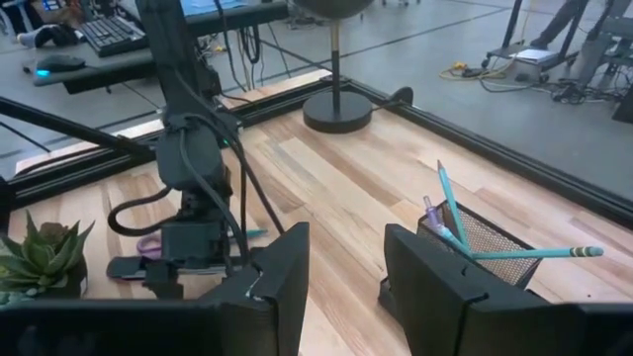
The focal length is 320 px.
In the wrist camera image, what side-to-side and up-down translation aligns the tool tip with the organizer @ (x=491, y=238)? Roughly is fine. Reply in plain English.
Needs 6in to the right and 4in down to point at the organizer @ (x=491, y=238).
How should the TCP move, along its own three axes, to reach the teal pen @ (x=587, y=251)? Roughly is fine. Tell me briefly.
It's 8in to the right, 3in down and 4in forward.
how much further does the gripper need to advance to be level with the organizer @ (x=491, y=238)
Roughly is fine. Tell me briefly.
7in more.
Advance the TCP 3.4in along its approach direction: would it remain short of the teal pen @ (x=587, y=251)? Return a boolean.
true
